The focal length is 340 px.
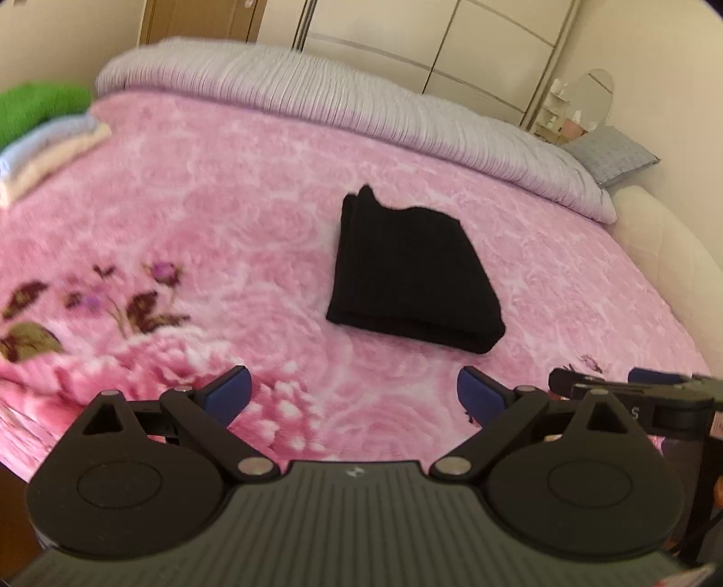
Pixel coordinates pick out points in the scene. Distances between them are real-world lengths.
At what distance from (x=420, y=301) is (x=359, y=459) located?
182mm

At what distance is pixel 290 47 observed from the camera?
1.71m

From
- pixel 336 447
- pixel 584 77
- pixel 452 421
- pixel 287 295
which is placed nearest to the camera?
pixel 336 447

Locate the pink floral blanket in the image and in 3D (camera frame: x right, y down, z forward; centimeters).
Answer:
(204, 216), at (-20.8, -10.0, 42.5)

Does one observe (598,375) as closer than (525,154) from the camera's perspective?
Yes

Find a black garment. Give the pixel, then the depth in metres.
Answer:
(413, 271), 0.396 metres

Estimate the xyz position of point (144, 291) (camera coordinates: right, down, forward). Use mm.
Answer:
(-212, 2, 292)

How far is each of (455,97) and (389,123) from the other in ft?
4.98

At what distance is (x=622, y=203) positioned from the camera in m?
1.06

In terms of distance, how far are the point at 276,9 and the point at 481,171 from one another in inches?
67.38

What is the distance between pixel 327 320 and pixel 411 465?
29.2 centimetres

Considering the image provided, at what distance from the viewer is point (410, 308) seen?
354 millimetres

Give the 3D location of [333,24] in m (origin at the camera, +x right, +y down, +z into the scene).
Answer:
(-0.137, -1.660, 1.630)

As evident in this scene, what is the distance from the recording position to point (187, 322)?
0.28m

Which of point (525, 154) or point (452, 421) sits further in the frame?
point (525, 154)

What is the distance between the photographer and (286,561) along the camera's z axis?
0.121 ft

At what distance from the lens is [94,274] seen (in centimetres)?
27.8

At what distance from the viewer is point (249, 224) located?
1.458 feet

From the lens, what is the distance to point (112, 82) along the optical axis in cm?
70.4
